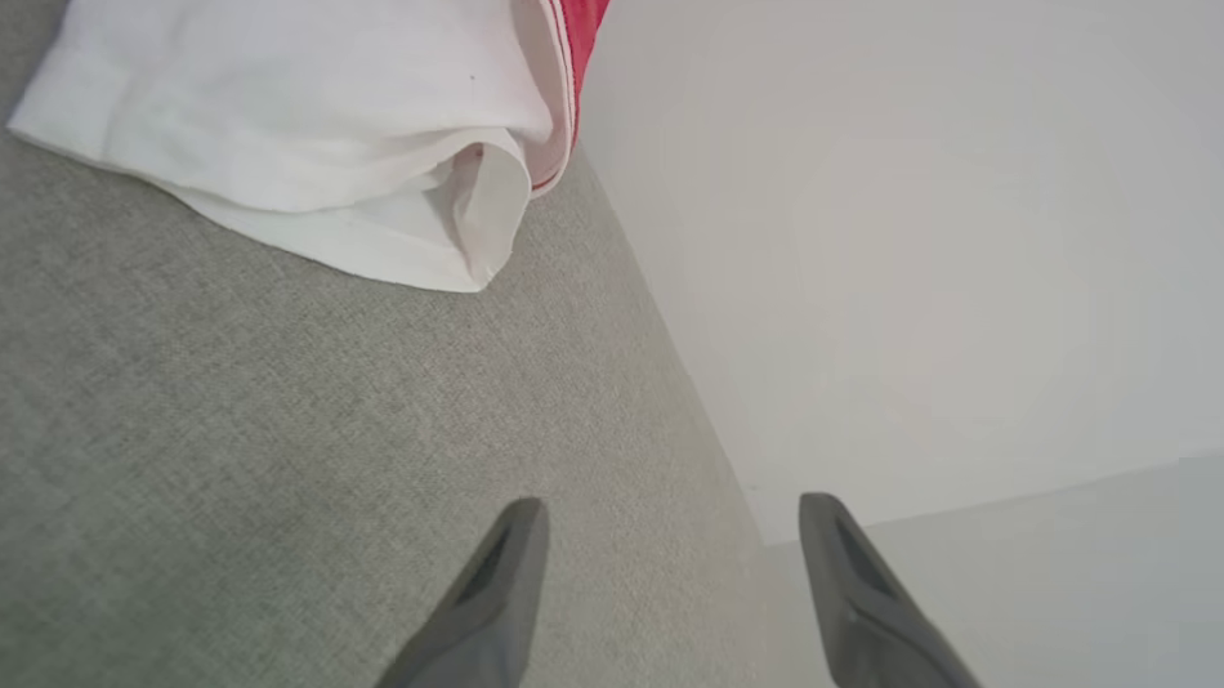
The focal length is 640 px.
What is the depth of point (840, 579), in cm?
8.3
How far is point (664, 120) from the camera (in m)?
0.563
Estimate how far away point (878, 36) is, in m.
0.504
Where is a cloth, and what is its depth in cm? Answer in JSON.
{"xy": [331, 95], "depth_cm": 14.5}
